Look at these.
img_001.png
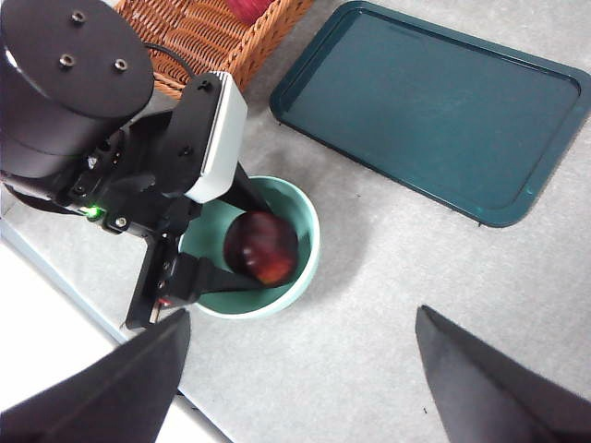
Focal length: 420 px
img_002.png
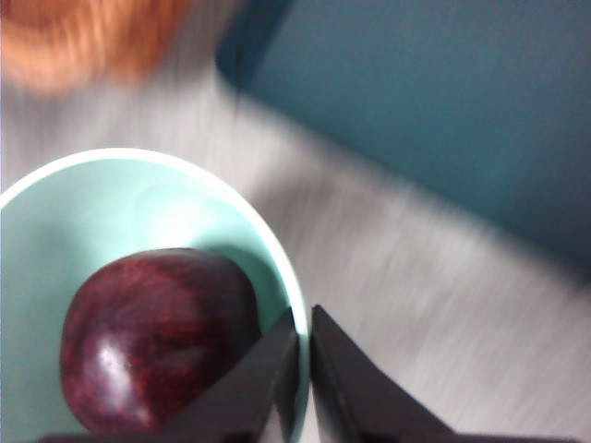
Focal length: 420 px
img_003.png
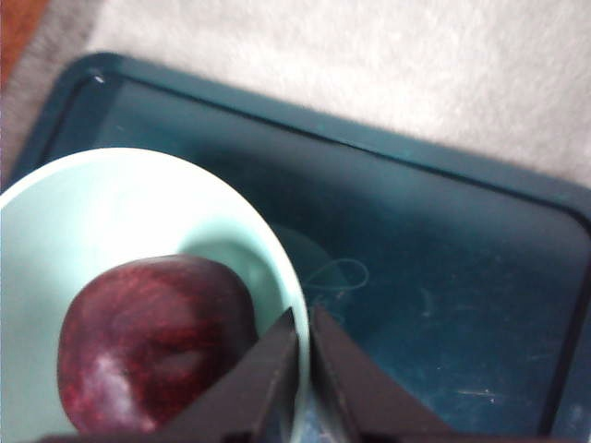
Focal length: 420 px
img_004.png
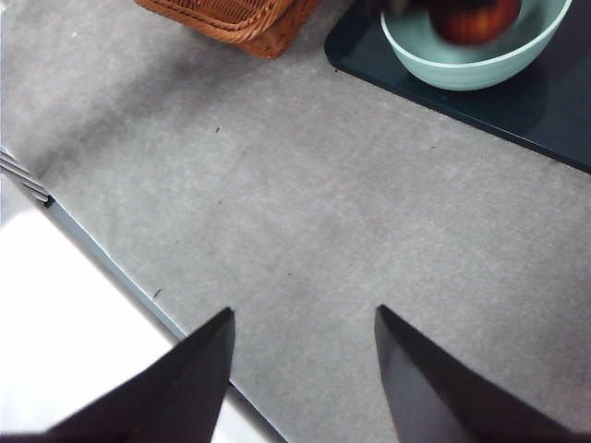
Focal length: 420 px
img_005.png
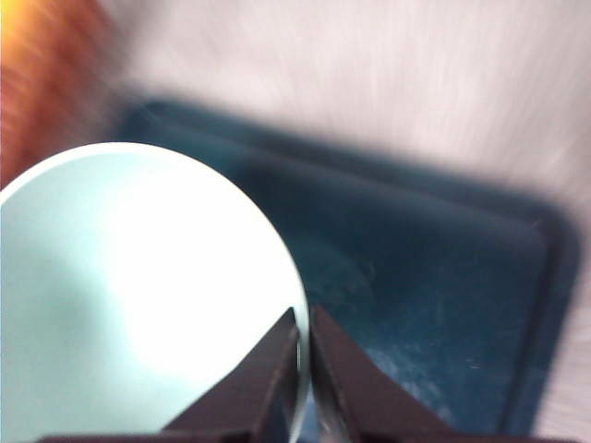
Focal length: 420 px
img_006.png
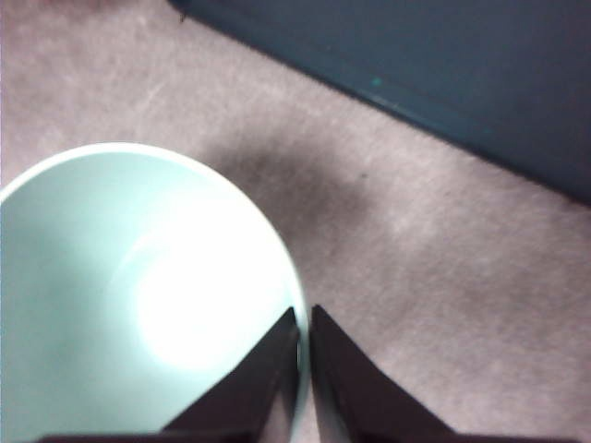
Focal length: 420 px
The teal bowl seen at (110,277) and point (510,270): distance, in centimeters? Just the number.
15.7

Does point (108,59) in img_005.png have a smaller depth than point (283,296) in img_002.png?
No.

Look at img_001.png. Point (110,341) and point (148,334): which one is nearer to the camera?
point (148,334)

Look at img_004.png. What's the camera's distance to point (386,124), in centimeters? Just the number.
33.4

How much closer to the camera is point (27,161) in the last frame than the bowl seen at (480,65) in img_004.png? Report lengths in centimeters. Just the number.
5.5

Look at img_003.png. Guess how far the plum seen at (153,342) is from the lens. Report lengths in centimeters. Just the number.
10.6

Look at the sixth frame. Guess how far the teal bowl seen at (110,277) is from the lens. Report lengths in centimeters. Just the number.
16.7

